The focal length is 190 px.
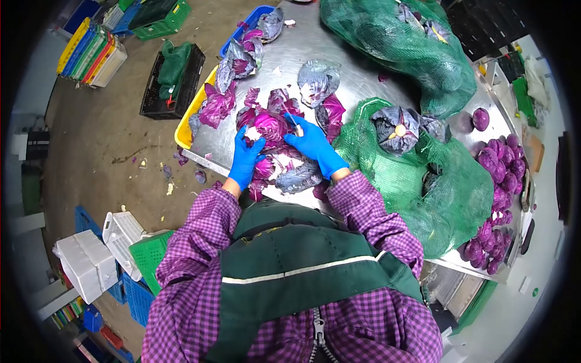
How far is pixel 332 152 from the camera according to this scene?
397 millimetres

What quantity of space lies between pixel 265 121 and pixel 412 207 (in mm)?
477

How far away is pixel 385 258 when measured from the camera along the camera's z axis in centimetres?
20.4

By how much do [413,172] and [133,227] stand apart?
2.053 meters

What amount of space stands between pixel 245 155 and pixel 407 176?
0.515 metres

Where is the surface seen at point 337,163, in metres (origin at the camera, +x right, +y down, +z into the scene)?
(0.107, -0.033, 0.392)

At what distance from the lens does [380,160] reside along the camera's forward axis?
1.735 ft

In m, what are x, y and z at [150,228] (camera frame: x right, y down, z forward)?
(-1.300, 0.470, 1.346)

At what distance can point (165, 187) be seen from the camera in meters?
1.296

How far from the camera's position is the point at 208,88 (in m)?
0.513

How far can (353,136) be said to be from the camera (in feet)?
1.453

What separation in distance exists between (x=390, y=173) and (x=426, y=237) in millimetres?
238

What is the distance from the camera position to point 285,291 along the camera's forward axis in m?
0.159

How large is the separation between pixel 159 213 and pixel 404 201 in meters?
1.729

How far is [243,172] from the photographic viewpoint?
0.435 m

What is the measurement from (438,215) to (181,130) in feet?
4.479

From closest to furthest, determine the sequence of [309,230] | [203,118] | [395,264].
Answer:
[395,264] → [309,230] → [203,118]

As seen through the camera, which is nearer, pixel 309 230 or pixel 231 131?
pixel 309 230

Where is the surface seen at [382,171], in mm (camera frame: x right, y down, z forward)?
(294, -24, 530)

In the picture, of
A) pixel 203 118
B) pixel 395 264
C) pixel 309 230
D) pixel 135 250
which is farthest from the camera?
pixel 135 250

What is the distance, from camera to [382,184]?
52.5cm

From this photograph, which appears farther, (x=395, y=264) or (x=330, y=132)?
(x=330, y=132)
